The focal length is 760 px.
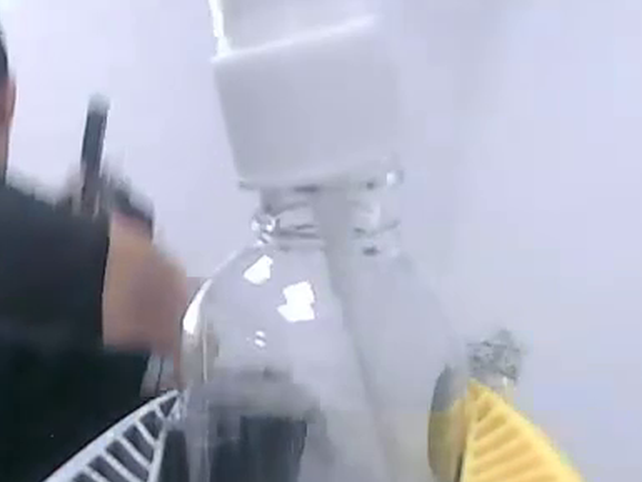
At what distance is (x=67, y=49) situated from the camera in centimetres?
177.0

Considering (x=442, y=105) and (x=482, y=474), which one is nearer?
(x=482, y=474)

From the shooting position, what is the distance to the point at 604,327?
3.560 feet

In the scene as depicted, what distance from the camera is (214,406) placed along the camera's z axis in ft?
0.352

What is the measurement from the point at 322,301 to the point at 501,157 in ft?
4.605

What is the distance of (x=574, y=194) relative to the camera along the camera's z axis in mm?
1222

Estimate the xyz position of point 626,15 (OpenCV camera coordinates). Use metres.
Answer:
(0.463, -0.341, 1.182)

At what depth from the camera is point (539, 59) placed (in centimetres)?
137.8

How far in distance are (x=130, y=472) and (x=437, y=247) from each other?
1.504 meters

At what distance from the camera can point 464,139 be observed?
159.5cm

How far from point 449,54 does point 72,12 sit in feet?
2.858

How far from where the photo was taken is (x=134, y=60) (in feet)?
5.714

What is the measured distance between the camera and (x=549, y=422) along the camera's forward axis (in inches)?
45.54

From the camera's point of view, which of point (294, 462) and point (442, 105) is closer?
point (294, 462)

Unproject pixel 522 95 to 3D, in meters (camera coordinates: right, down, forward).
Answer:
(0.370, -0.266, 1.415)

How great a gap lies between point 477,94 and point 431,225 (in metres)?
0.285

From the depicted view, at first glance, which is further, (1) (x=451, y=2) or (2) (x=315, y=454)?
(1) (x=451, y=2)

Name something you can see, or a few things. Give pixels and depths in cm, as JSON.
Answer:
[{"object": "held bottle", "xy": [322, 362], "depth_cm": 10.3}]
